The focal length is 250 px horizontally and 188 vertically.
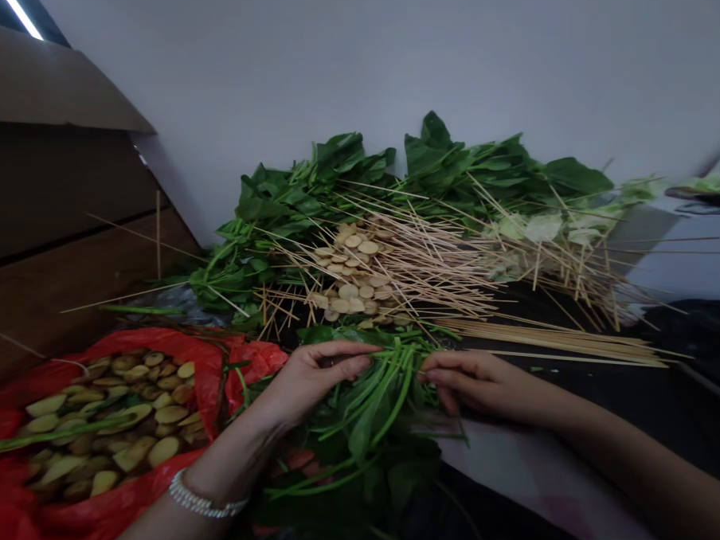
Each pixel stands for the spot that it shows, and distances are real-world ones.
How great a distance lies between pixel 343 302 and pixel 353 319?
4.4cm

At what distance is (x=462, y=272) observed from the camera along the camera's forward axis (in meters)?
0.41

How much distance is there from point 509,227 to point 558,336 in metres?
0.27

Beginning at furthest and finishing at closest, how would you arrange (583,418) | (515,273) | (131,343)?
(515,273)
(131,343)
(583,418)

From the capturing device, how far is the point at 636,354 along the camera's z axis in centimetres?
33.6

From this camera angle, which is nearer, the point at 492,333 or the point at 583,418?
the point at 583,418

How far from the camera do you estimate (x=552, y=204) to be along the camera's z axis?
0.42m

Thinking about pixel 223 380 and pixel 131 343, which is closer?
pixel 223 380

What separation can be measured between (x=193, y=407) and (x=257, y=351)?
0.348ft

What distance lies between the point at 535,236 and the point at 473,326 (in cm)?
24.2

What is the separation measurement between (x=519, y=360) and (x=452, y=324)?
114mm

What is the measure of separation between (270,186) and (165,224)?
28.9 cm

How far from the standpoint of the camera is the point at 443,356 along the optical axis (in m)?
0.24

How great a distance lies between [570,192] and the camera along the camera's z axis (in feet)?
1.42

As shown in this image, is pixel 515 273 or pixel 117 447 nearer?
pixel 117 447

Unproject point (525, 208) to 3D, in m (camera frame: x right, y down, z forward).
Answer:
(0.317, -0.155, 0.477)

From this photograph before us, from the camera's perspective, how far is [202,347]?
363 mm

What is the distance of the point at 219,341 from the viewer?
37.3 centimetres

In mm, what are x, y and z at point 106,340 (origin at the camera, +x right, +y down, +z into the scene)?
(-379, 141, 373)

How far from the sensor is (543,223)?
44.7cm

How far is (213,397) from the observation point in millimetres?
292

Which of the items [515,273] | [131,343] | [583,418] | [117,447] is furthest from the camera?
[515,273]

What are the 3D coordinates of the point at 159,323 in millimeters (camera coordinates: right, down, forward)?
(-328, 117, 408)
